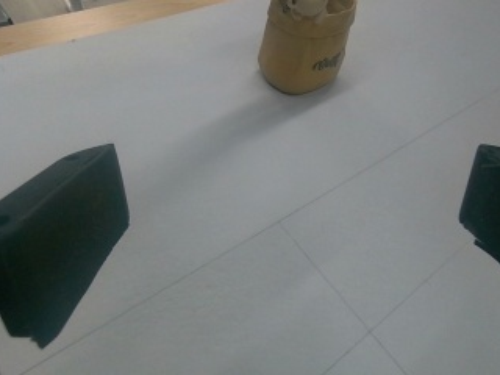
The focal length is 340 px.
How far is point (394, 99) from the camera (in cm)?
34.5
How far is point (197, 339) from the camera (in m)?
0.192
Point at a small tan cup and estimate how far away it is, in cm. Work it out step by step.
Location: (302, 47)
Edge pixels: (264, 34), (344, 51)
Size in the image = √((344 - 264)² + (51 - 34)²) = 82 px
Physical size ≈ 7.5 cm
Depth = focal length · physical size / size in the image = 340 · 7.5 / 82 = 31.1 cm
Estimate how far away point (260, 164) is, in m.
0.276
